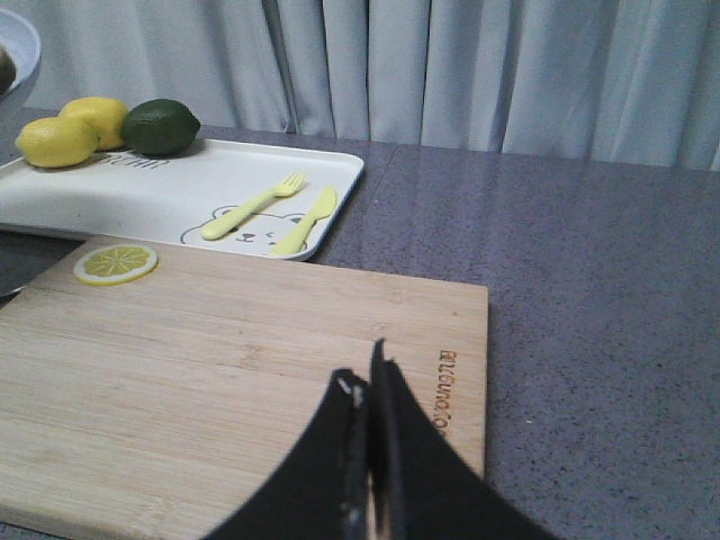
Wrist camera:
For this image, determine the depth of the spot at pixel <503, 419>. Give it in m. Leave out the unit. 0.325
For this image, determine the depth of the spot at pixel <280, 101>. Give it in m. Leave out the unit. 0.761
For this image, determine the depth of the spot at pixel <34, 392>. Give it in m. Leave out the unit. 0.314
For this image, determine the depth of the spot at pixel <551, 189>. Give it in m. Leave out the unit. 0.633
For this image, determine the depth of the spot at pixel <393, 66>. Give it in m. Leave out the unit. 0.694
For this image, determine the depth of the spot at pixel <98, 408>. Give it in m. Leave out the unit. 0.304
